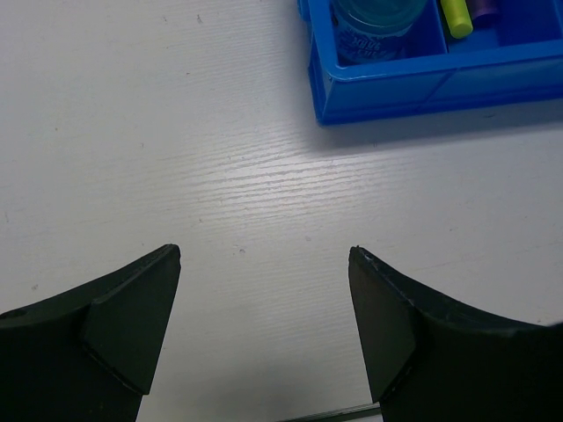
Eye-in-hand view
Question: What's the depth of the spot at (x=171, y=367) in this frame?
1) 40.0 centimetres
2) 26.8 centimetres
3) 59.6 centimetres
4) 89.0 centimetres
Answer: 2

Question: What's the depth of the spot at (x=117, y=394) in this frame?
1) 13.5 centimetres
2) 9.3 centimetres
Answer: 2

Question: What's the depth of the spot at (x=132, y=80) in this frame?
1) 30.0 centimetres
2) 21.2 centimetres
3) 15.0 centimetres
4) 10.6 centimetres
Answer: 1

